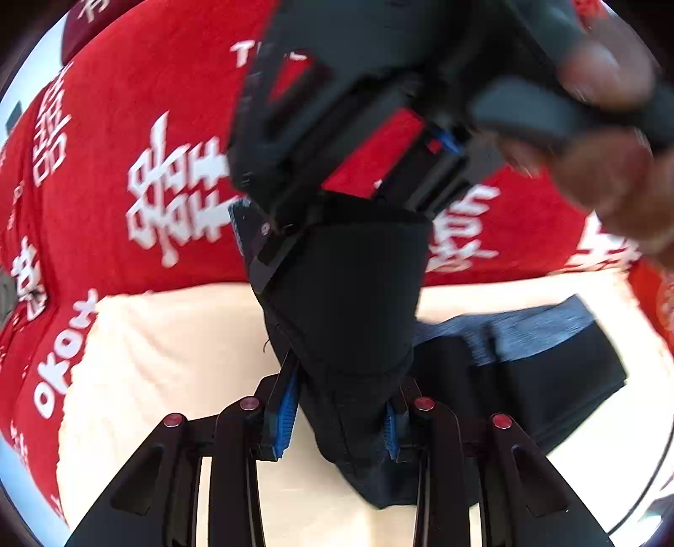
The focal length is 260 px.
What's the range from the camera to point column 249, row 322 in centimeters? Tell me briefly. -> Depth: 34.4 cm.
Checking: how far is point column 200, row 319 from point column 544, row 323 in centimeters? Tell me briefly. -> Somewhere around 49.0 cm.
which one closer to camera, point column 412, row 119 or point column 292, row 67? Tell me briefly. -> Point column 292, row 67 sits closer.
